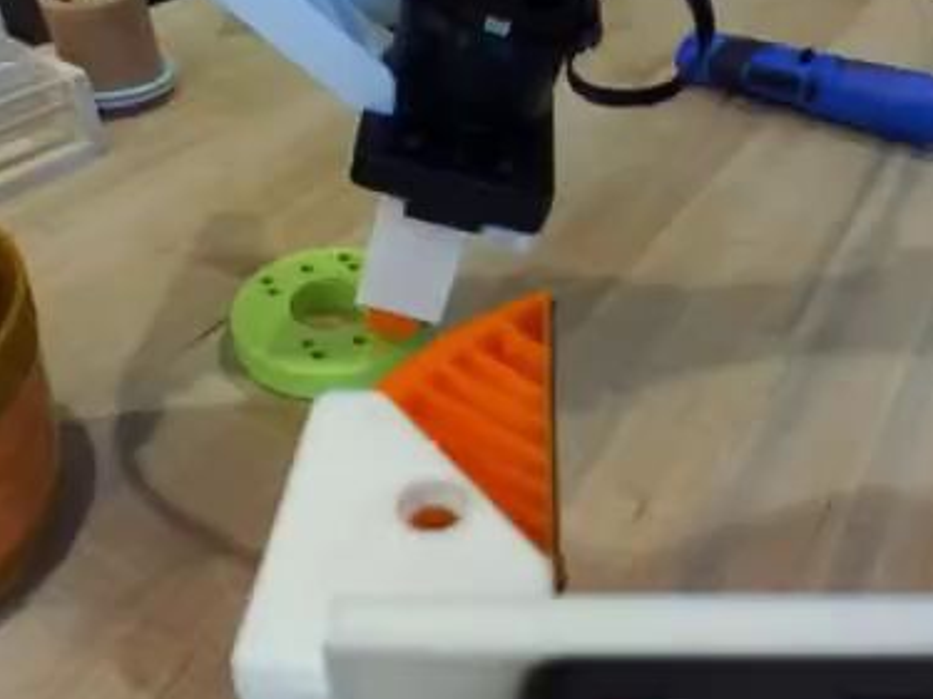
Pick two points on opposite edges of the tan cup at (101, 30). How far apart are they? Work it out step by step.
Physical size ≈ 5.5 cm
Edges: (57, 43), (150, 17)
Size in the image = √((150 − 57)² + (43 − 17)²) = 97 px
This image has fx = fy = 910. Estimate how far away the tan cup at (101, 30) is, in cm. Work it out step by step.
Distance from the camera = focal length × physical size ÷ size in the image = 910 × 5.5 ÷ 97 = 51.6 cm
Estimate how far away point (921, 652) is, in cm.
11.4
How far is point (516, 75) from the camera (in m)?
0.28
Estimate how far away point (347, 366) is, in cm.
37.7
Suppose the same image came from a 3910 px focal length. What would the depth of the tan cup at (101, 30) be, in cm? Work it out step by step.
Distance from the camera = focal length × physical size ÷ size in the image = 3910 × 5.5 ÷ 97 = 221.7 cm
